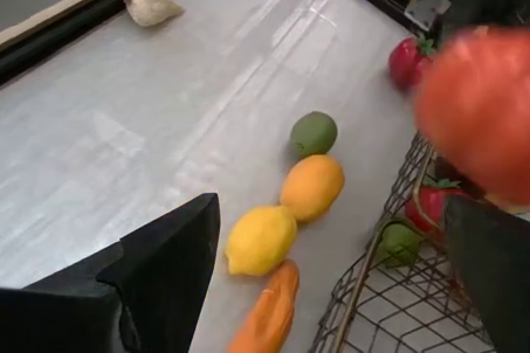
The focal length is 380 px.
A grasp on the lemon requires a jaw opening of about 55 millimetres.
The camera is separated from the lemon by 314 millimetres.
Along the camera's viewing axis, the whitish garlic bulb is 408 millimetres out.
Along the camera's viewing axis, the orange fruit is 356 millimetres out.
